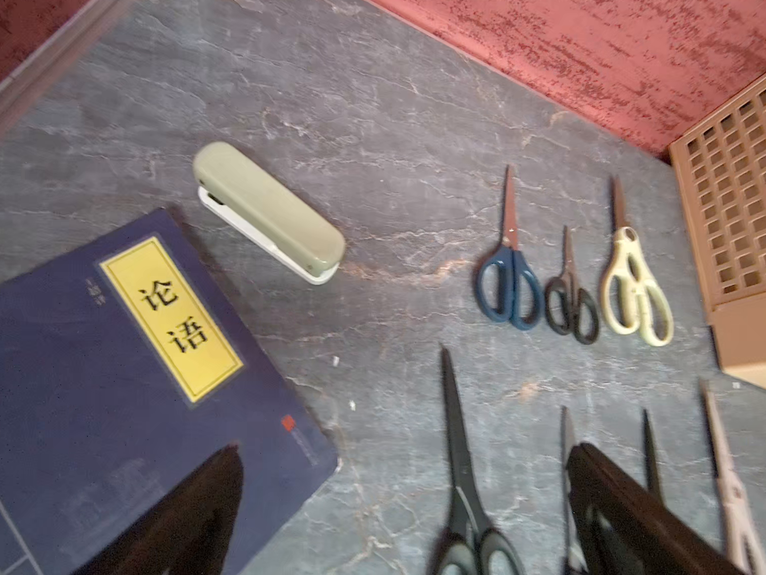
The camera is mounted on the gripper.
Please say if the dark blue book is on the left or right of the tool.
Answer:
Hmm, left.
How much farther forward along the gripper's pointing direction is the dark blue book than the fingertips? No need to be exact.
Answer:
About 73mm, forward only.
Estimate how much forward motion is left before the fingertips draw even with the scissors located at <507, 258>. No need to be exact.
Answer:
214mm or so.
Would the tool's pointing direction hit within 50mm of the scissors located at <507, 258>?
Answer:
no
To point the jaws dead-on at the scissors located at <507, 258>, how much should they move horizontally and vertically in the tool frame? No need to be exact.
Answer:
Move 92mm to the right and 41mm down.
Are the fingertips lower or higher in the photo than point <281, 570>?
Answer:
In the photo, the fingertips appear higher than point <281, 570>.
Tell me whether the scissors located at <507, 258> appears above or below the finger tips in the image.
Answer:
The scissors located at <507, 258> appears above the finger tips in the image.
